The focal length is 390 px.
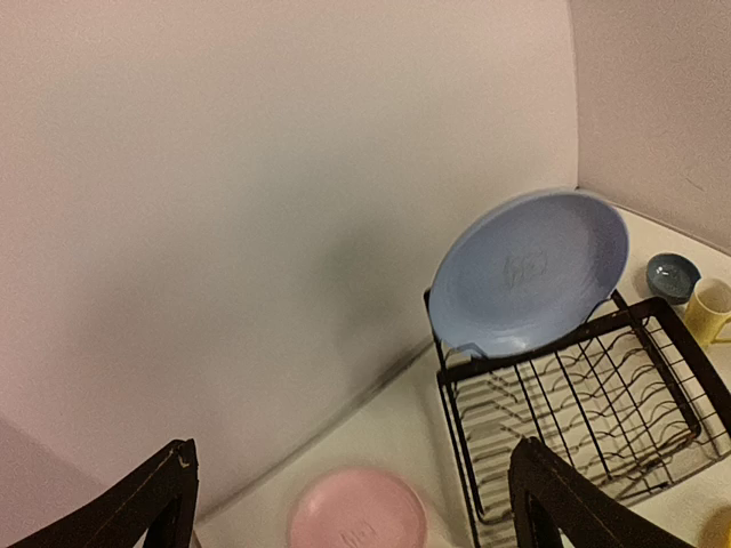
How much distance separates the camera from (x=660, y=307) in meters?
0.510

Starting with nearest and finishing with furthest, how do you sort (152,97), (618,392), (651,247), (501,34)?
(152,97)
(618,392)
(501,34)
(651,247)

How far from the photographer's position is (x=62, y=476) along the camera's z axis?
0.349 meters

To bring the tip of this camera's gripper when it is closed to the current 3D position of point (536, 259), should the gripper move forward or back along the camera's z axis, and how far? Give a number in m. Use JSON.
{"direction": "forward", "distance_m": 0.234}

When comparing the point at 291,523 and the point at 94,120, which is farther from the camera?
the point at 291,523

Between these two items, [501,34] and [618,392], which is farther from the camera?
[501,34]

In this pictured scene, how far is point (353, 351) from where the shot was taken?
0.602 meters

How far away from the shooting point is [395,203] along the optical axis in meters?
0.535

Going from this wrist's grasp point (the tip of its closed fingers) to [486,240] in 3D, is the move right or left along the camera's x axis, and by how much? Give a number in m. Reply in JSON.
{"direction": "right", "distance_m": 0.106}

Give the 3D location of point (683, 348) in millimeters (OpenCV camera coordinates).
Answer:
(521, 130, 454)

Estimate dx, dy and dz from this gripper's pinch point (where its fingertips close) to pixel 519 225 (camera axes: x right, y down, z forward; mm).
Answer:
(134, -87, 204)

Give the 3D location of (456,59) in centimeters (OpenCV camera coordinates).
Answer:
(14.7, -30.1, 49.8)

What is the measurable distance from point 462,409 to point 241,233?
0.411 meters

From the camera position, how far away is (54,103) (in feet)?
0.832

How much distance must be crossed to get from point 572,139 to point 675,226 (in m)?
0.323

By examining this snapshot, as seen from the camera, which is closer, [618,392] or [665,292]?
[618,392]

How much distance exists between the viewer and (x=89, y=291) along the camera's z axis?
337 millimetres

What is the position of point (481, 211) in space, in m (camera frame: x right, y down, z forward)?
(0.223, -0.098, 0.659)

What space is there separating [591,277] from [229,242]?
0.383 metres

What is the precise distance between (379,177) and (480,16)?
0.311 meters

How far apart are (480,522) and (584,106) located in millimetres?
846

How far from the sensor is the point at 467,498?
428 mm

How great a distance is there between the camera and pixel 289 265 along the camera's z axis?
0.474m

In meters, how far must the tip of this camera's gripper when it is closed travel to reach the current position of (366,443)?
0.533

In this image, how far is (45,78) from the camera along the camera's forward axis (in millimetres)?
239

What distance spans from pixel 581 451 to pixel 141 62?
0.693 meters

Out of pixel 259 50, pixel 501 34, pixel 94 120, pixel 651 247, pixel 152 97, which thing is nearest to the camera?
pixel 94 120
